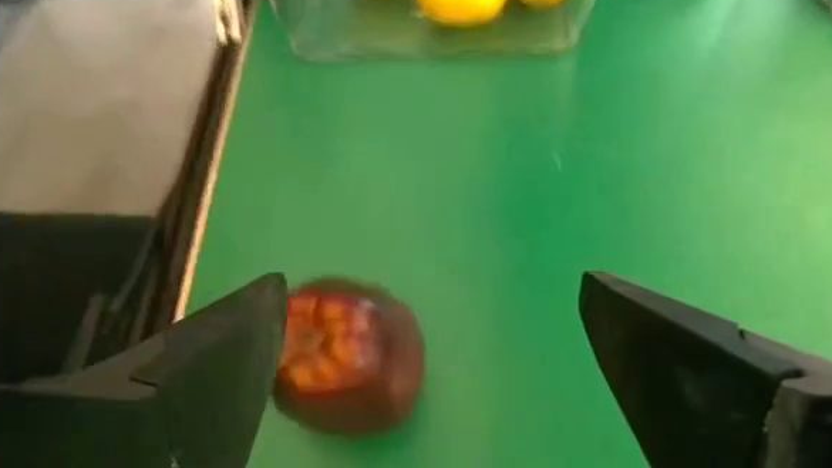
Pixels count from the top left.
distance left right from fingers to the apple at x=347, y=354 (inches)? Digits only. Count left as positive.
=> 1.1
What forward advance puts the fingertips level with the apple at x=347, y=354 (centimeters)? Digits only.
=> 3.5
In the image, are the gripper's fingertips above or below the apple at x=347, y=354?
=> above
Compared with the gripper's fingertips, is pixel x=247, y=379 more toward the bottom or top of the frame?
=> bottom
